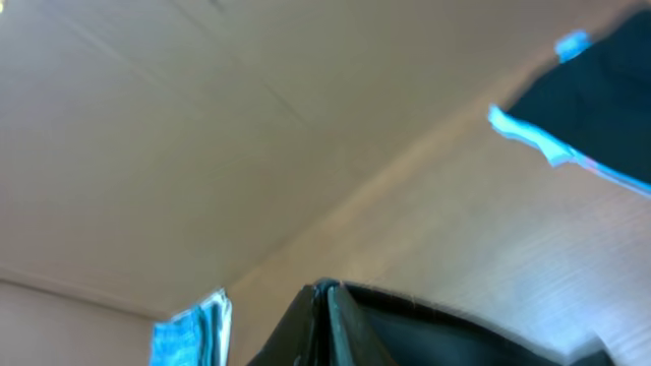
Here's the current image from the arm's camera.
Operator: What distance is there between the surface at (585, 225) and the surface at (532, 166)? (Unit: cm) Number only.
Robot: 14.3
Operator: I want to know how far the surface at (512, 101) is from the camera. (Unit: cm) Number only.
Robot: 70.8
Operator: How far does the camera sit from the surface at (560, 259)? (Unit: cm) Number only.
Robot: 49.8
Operator: Give the depth of the surface at (197, 94) relative to the camera. (Unit: cm) Number only.
Robot: 66.6
Operator: Please report the distance between the lens and the surface at (532, 166). (Unit: cm) Number only.
Robot: 60.5
